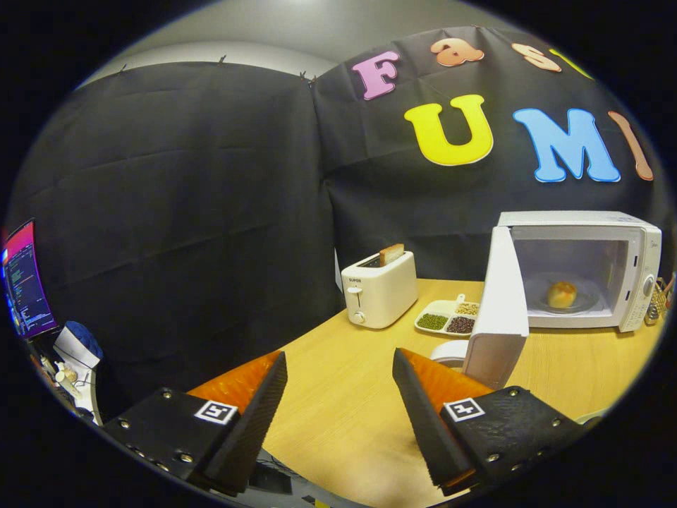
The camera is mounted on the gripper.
Input: i need the depth for pixel (233,305)
A: 27.8 inches
B: 12.4 inches
C: 8.2 inches
D: 18.5 inches
Output: A
Input: How far does pixel (250,226) lie from the point of view of this shot?
A: 85.2 inches
B: 17.2 inches
C: 49.9 inches
D: 29.3 inches
Output: D
Input: Can you tell if pixel (445,420) is closer to the camera than pixel (310,303)?
A: Yes
B: No
Output: A
Input: What depth does the camera see pixel (282,142) at?
A: 31.1 inches
B: 19.0 inches
Output: A
Input: Give the depth of pixel (319,289) relative to the camera.
A: 37.1 inches
B: 57.0 inches
Output: A
Input: So how far away from us is pixel (152,233) in this picture?
A: 9.9 inches
B: 20.5 inches
C: 14.3 inches
D: 6.9 inches
Output: B
Input: In three-dimensional space, how far apart are pixel (445,420) and pixel (233,305)?
A: 15.4 inches
B: 30.3 inches
C: 59.6 inches
D: 117.1 inches
Output: B
Input: Pixel (250,226) and pixel (310,303): distance?
A: 5.2 inches
B: 16.5 inches
C: 2.9 inches
D: 9.3 inches
Output: B
